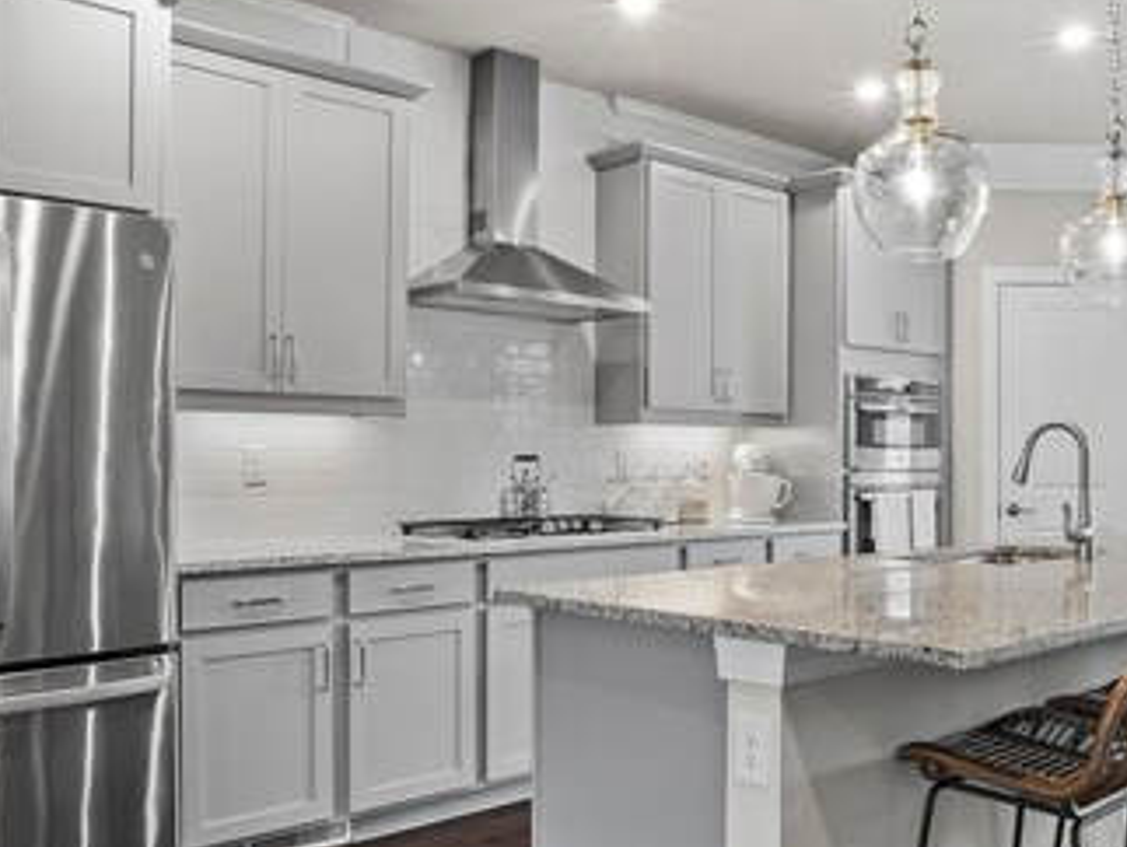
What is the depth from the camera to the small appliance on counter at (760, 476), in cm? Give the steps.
Edge pixels: (758, 442), (758, 521)
Actual size parallel to the image plane ≈ 35.3 cm
Apparent size = 521 - 442 = 79 px
Focal length ≈ 1210 px
Depth = focal length * actual size / apparent size = 1210 * 35.3 / 79 = 540.7 cm
